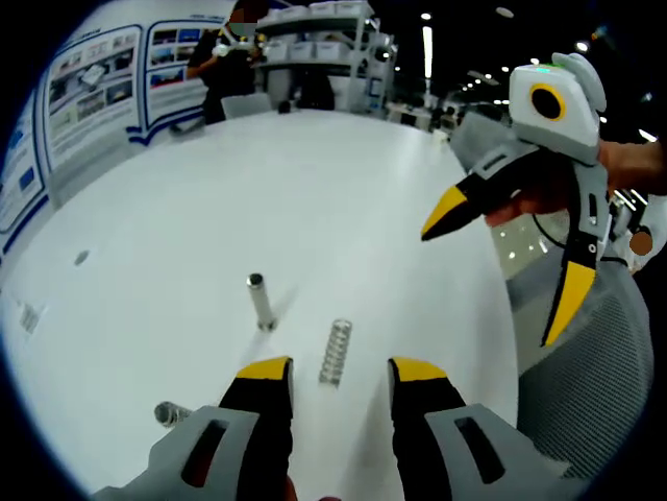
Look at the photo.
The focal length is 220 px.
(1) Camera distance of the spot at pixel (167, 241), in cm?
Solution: 22.5cm
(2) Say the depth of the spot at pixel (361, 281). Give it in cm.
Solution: 21.8cm
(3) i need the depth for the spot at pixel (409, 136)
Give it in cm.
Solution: 92.7cm
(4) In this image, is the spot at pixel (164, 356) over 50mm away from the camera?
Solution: yes
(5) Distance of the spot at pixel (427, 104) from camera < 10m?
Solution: yes
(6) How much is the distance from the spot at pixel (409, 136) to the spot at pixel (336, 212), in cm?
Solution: 88.3cm
